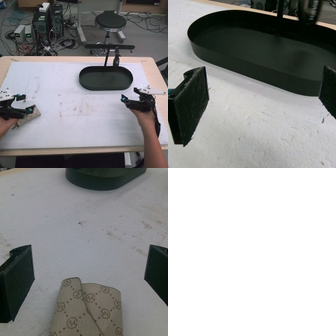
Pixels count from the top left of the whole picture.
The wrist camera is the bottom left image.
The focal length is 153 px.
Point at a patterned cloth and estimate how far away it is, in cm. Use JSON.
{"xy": [87, 310], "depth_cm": 12.2}
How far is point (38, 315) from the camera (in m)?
0.148
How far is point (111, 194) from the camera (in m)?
0.334
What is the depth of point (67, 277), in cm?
18.0
